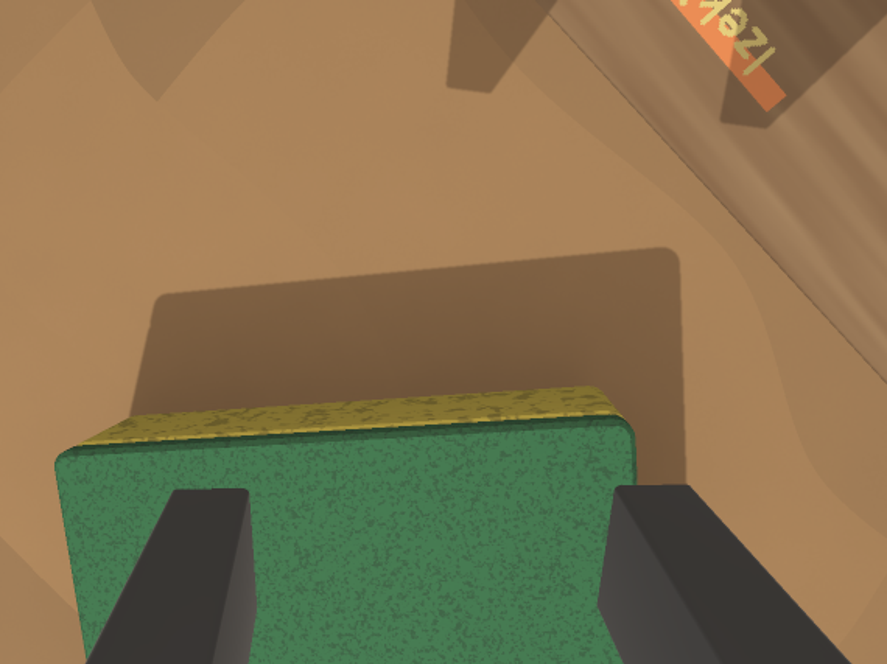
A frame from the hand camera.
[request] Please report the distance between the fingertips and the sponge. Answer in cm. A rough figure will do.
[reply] About 5 centimetres straight-line.
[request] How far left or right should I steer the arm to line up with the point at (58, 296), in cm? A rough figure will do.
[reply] I'd say 8 centimetres to the left.
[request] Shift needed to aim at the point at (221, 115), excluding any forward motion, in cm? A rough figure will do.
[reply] Move 4 centimetres to the left and 4 centimetres up.
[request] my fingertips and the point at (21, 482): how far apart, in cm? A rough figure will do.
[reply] Close to 14 centimetres.
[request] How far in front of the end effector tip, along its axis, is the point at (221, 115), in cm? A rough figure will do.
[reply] It's 10 centimetres.
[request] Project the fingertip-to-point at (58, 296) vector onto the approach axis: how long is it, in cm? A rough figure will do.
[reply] It's 10 centimetres.
